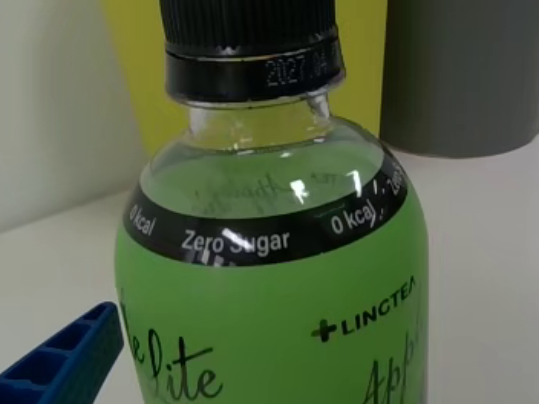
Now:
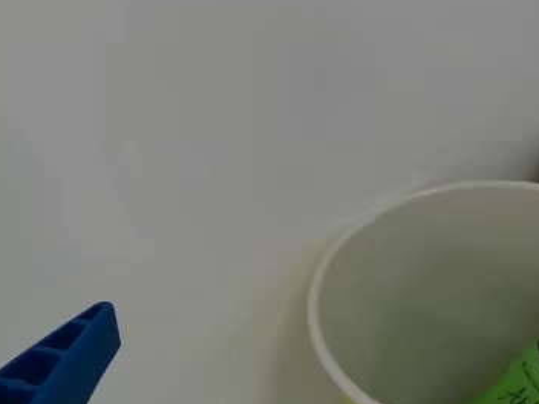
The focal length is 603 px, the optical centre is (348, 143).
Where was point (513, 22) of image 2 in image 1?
out of view
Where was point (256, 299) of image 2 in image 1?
out of view
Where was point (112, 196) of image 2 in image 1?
out of view
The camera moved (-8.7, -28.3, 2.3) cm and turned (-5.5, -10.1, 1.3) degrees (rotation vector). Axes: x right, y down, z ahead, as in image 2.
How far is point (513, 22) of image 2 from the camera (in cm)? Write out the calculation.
In image 1: out of view, so can't triangulate
Depth ≈ 41.8 cm
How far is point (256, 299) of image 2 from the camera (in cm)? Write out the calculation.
In image 1: out of view, so can't triangulate
Depth ≈ 38.2 cm
